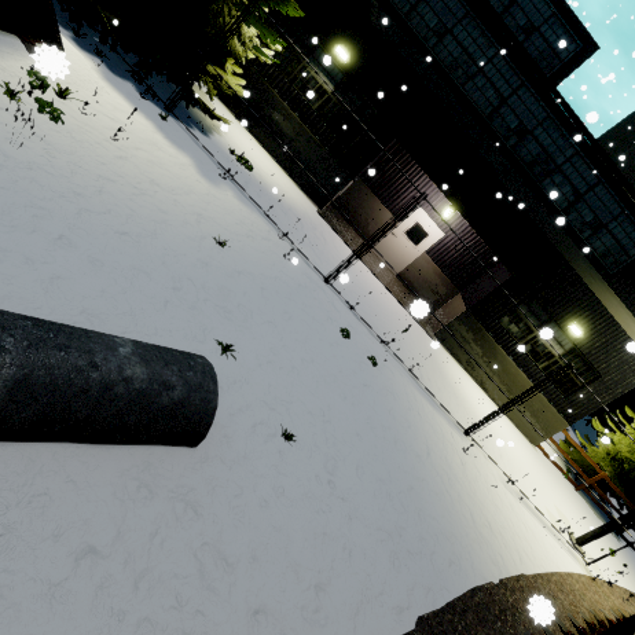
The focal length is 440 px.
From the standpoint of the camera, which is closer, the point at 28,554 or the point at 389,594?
the point at 28,554

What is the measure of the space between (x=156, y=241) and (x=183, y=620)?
461 cm

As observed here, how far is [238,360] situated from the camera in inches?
235

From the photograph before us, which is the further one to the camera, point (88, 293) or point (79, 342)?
point (88, 293)

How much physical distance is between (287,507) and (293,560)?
536 millimetres

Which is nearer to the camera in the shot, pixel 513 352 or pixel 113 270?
pixel 113 270

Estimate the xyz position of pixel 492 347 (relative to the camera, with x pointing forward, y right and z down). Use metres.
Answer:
(15.60, 6.33, 1.05)

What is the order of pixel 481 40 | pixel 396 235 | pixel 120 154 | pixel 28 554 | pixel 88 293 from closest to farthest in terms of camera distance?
pixel 28 554 < pixel 88 293 < pixel 120 154 < pixel 481 40 < pixel 396 235

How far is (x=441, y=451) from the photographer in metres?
9.37

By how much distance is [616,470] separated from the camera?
58.0 feet

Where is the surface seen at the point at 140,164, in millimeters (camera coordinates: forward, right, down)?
(7467, -2964, -2596)

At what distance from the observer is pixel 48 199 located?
5.21 m

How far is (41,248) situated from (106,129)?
365 centimetres

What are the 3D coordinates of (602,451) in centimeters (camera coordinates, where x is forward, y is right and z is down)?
(1819, 1202, 562)

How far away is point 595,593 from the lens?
1083 centimetres

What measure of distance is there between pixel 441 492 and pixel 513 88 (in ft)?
38.7

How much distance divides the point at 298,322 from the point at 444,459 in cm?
428

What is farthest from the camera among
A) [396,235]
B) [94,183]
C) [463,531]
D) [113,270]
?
[396,235]

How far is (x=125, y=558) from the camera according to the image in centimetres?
338

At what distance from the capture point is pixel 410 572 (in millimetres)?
5852

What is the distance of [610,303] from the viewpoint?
14.3 m

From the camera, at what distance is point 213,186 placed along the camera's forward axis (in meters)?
9.28

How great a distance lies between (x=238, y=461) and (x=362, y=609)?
2045mm
